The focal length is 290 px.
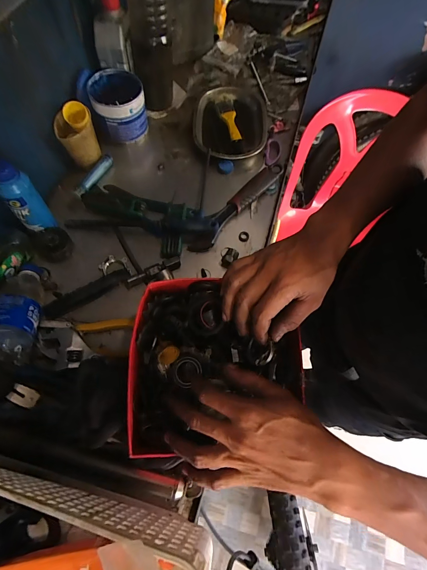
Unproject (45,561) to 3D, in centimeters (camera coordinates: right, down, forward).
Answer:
(-12.0, 19.7, 20.9)

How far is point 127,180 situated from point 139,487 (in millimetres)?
532

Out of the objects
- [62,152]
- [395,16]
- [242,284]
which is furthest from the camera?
[395,16]

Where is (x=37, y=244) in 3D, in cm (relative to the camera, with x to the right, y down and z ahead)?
(-28.9, -6.7, 48.0)

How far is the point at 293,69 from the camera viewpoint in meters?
0.722

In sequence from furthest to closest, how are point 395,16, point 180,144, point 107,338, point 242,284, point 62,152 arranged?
point 395,16, point 180,144, point 62,152, point 107,338, point 242,284

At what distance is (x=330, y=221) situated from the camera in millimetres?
336

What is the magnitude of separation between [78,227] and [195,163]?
0.267m

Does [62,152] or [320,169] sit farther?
[320,169]

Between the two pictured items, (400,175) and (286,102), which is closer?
(400,175)

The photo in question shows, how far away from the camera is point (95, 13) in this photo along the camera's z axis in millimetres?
507

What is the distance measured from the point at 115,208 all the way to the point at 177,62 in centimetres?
46.2

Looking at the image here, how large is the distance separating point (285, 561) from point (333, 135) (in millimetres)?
1345

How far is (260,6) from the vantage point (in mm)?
750

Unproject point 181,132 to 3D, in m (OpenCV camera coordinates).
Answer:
(-0.071, -0.339, 0.648)

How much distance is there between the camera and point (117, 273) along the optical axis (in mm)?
494

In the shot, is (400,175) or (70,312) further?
(70,312)

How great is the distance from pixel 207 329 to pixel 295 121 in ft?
1.849

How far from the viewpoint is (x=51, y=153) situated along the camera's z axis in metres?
0.534

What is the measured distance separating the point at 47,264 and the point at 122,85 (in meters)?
0.386

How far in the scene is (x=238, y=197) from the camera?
0.554m

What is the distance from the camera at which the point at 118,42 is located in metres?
0.564

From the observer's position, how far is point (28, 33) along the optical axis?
412mm
